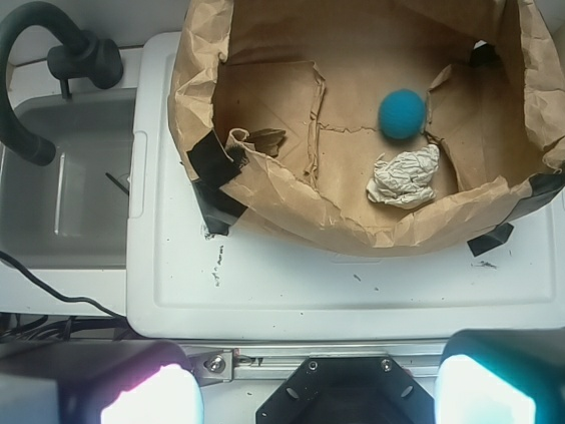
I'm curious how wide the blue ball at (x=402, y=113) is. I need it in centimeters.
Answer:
4.0 cm
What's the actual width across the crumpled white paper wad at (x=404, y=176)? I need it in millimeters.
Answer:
49 mm
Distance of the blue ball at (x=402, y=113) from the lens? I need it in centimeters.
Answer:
27.3 cm
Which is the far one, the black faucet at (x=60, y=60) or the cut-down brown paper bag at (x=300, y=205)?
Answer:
The black faucet
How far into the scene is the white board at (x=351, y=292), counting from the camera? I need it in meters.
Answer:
0.284 m
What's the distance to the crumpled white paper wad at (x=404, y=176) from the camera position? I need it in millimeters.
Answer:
264 mm
